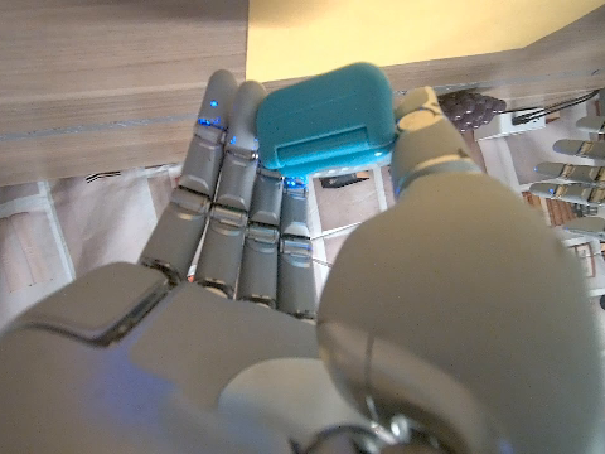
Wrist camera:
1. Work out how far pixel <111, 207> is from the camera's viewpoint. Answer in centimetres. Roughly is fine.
49
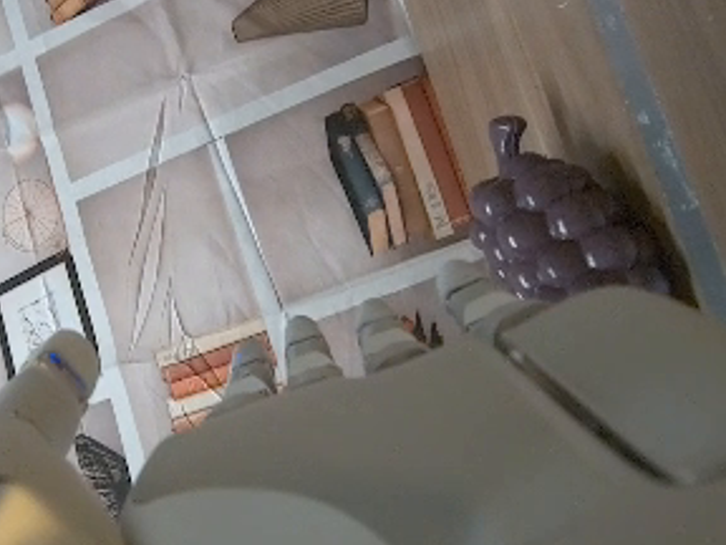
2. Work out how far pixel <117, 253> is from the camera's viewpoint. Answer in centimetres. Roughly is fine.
46
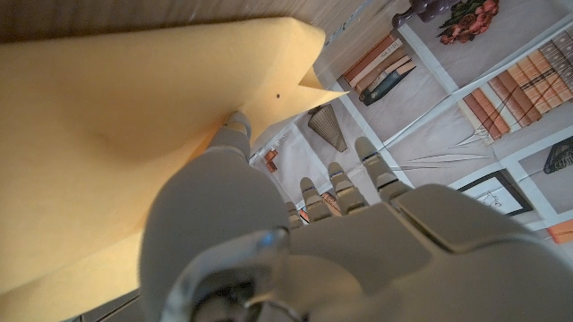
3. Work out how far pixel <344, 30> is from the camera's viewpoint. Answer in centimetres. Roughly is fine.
22
